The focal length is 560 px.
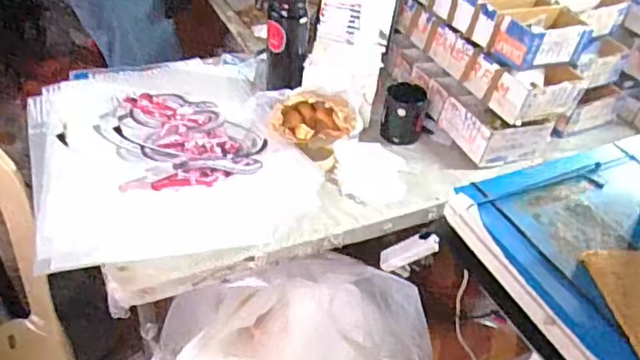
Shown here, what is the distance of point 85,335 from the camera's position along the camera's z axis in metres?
1.472

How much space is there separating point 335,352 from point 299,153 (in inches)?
15.33

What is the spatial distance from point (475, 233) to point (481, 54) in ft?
1.589

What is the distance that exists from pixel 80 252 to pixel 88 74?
1.643 ft

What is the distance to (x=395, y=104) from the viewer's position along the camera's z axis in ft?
3.493

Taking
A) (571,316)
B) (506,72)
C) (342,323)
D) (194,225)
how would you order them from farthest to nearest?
(342,323) → (506,72) → (194,225) → (571,316)

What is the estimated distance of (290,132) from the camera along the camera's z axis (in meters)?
1.039

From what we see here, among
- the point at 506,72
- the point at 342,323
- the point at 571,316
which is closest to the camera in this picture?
the point at 571,316

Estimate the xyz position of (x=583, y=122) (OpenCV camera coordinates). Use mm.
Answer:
(523, -115, 1107)

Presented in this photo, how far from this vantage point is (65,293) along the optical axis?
1.432 metres

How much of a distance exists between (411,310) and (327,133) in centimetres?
35.9

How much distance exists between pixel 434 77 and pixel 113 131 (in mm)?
648

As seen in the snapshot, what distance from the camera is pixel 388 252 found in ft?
3.544

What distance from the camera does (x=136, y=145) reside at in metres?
1.019

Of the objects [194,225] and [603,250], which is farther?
[194,225]

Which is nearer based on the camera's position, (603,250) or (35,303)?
(603,250)

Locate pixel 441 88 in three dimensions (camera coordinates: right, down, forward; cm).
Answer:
(24.2, -18.3, 111.2)

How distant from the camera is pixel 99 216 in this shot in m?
0.883

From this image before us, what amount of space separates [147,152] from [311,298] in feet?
1.544

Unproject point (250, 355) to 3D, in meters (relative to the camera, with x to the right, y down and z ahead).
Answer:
(-0.141, 0.356, 1.128)

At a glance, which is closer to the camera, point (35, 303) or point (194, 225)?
point (194, 225)

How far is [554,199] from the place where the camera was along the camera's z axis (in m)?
0.725

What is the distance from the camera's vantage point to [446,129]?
1.104 m
